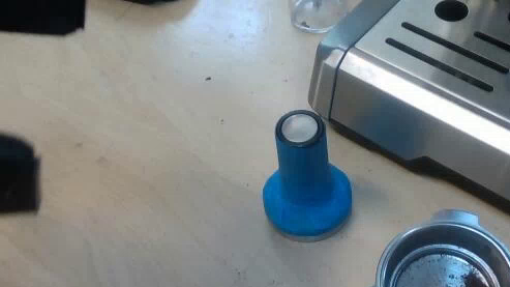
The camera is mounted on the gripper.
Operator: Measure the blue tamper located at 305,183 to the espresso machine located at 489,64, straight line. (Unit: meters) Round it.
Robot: 0.12 m
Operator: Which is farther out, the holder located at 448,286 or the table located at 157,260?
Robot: the table
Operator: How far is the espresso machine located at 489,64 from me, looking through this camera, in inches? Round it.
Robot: 13 in
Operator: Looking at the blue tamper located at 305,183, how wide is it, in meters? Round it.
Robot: 0.04 m
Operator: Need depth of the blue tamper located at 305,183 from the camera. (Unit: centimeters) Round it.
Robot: 33 cm
